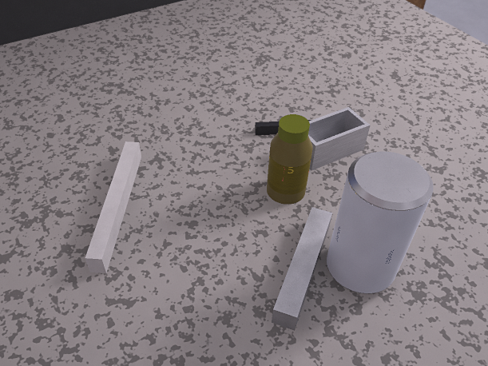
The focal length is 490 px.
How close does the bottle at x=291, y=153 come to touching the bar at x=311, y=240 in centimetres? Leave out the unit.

2.9

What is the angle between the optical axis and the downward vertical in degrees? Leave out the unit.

46

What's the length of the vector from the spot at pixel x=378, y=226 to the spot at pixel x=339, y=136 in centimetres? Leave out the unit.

19.4

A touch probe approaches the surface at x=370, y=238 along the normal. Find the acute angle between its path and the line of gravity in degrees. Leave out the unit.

90

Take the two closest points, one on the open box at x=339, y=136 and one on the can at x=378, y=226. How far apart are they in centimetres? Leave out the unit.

10.7

